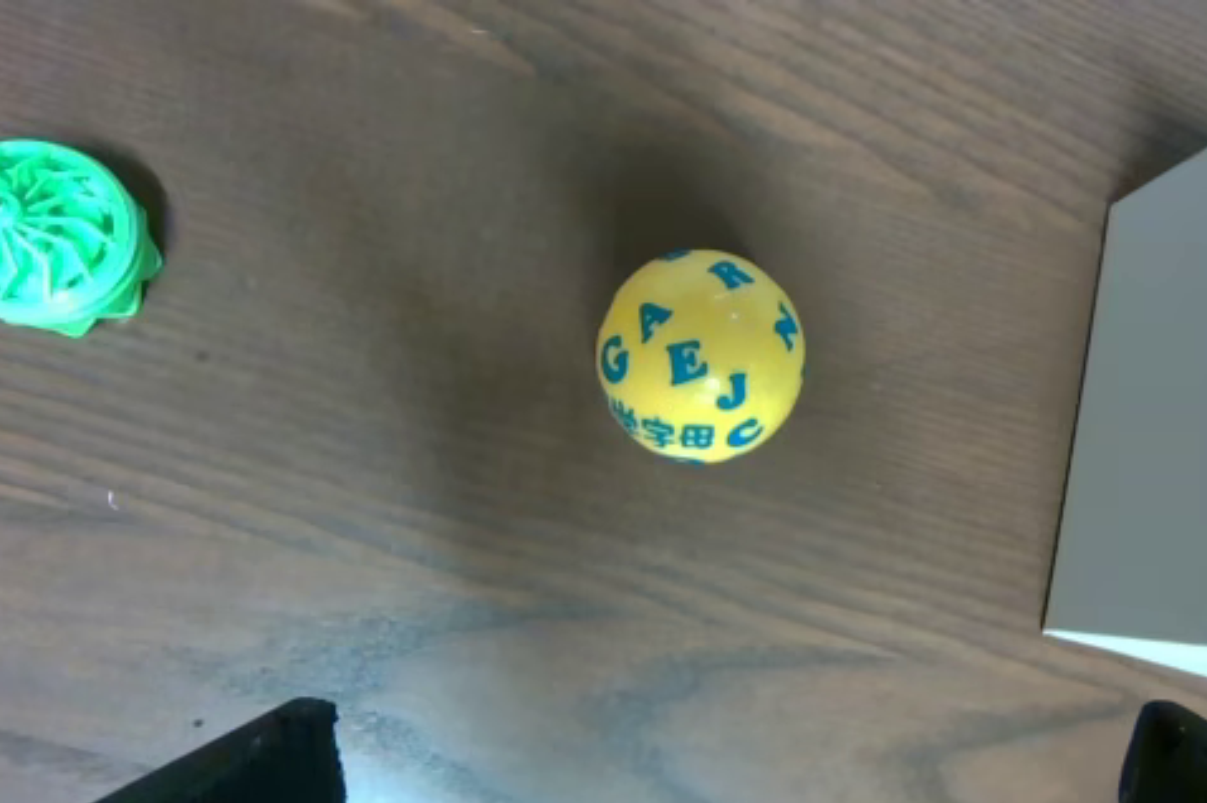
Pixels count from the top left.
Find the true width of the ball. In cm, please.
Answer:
6.2
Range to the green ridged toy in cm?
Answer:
22.4
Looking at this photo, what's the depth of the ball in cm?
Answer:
23.1
